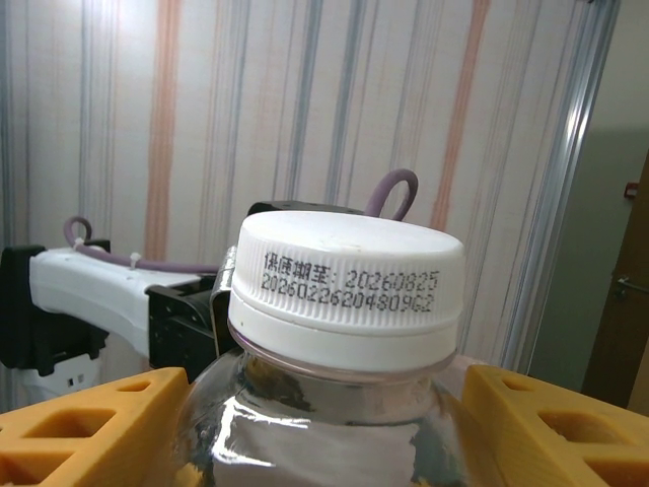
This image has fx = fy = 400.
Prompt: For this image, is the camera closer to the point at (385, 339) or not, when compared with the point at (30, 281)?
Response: yes

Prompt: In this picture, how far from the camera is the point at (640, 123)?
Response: 2199 mm from the camera.

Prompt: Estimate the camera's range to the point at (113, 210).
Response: 664 mm, roughly.

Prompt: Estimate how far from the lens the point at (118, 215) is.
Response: Close to 668 mm.

